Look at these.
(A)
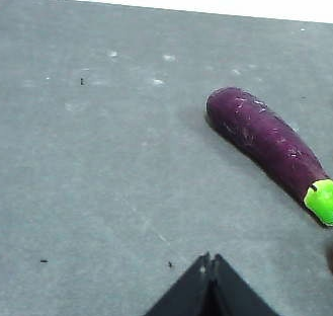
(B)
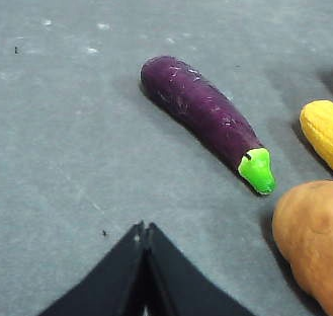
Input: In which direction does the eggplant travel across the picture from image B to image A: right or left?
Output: Right.
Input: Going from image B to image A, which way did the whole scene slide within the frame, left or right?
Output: Right.
